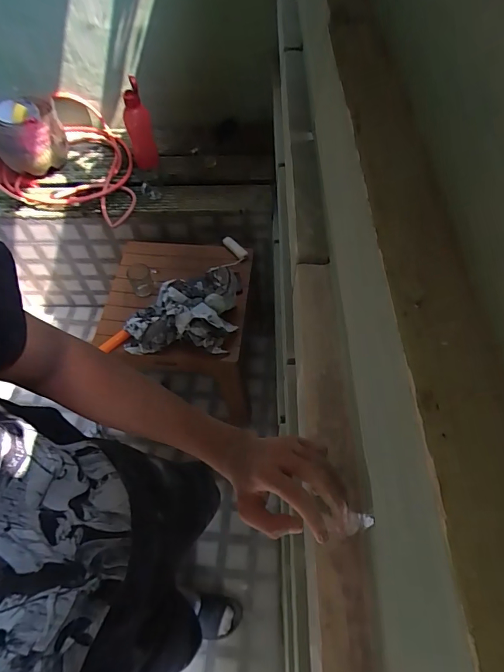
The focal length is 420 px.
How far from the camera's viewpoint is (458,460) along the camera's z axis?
14.7 cm

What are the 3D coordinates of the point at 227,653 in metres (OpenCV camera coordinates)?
(-0.070, 0.921, 1.213)

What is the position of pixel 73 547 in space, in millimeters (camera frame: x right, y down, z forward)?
(-175, 208, 411)

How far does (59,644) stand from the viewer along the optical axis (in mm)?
374

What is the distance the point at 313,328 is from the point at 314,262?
9.9cm

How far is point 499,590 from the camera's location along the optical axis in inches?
4.87

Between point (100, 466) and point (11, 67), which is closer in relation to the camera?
point (100, 466)

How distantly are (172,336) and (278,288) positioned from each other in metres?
0.334

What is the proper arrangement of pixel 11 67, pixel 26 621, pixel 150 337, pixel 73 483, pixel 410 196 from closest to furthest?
pixel 410 196, pixel 26 621, pixel 73 483, pixel 150 337, pixel 11 67

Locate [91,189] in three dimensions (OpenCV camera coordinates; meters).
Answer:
(-0.533, -0.486, 1.388)

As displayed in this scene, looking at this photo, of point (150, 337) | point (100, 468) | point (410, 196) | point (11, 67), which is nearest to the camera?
point (410, 196)

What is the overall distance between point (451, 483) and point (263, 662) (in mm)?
1374

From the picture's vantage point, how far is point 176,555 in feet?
1.885

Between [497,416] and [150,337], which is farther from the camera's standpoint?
[150,337]

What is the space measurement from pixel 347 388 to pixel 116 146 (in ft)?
4.637

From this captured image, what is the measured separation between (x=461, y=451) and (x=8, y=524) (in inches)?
13.57

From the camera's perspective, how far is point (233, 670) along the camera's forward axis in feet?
3.916

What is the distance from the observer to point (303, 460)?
0.387m

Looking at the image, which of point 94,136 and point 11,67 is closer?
point 11,67

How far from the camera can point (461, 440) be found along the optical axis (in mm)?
151

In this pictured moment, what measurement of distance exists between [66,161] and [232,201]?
0.606 m

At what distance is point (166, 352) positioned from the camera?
1.229 m

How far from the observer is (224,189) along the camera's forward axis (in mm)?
1463
